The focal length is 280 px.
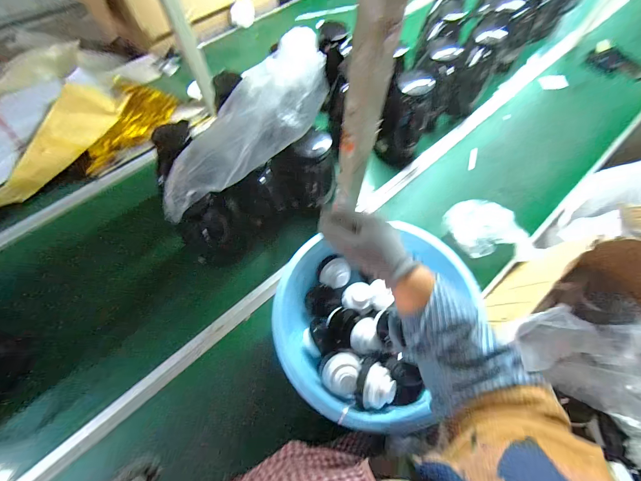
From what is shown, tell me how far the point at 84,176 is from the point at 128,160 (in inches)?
4.59

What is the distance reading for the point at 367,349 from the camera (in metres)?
0.535

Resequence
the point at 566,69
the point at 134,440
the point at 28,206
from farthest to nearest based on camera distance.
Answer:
the point at 566,69
the point at 28,206
the point at 134,440

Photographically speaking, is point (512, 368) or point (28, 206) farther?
point (28, 206)

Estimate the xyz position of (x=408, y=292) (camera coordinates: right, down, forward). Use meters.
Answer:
(0.106, 0.062, 0.335)

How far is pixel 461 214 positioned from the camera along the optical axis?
709 mm

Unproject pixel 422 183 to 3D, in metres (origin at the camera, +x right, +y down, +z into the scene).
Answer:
(0.289, -0.162, 0.793)

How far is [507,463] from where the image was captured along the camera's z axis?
0.231 m

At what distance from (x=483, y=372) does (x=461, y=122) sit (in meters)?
0.857

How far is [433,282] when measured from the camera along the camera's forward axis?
33.0 cm

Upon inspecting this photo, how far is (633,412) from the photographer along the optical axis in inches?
21.30

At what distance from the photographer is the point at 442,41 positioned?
0.798 metres

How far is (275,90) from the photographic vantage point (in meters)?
0.403

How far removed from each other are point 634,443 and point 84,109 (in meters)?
1.558

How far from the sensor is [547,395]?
0.289 metres

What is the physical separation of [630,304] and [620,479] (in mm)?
350

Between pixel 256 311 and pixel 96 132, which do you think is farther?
pixel 96 132

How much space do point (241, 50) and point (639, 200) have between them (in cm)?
139.1

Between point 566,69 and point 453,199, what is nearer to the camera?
point 453,199

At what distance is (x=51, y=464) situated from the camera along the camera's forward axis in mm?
514

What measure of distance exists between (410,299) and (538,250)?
0.556 m

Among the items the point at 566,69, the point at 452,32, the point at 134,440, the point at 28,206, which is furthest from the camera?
the point at 566,69

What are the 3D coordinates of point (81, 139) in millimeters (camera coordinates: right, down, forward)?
(-689, -290, 805)
